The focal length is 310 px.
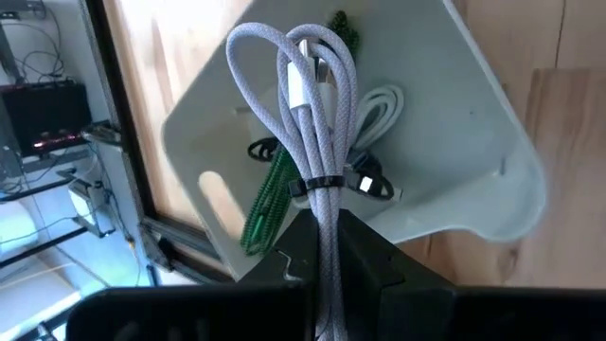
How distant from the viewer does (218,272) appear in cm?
39.0

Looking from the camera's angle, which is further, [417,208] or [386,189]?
[417,208]

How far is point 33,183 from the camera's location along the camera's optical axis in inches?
94.19

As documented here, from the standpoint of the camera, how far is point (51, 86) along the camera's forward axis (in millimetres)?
2130

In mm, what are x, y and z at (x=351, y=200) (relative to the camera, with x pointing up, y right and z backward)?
(-21, 36, -235)

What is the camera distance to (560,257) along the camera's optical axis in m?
0.17

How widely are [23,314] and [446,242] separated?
166.29 inches

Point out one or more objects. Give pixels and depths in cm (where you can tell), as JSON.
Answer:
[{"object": "green stick", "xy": [270, 193], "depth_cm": 22.3}, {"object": "dark tie", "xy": [325, 182]}, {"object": "pale grey bin", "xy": [454, 142], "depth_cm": 18.3}, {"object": "white cord", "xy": [380, 108]}, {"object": "pale braided cable", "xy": [317, 85]}]

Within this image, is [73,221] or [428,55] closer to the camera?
[428,55]

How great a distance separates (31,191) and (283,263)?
10.403 ft

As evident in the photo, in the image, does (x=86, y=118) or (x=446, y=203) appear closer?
(x=446, y=203)

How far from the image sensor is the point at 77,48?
2127mm

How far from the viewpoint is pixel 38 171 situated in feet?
7.70

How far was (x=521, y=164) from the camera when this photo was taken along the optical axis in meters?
0.17

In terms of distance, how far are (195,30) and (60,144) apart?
101.67 inches

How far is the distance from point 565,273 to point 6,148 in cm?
297.1

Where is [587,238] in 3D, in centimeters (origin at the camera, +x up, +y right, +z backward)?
(-3.5, 15.1, -16.3)

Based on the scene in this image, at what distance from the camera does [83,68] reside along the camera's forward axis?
217.0cm
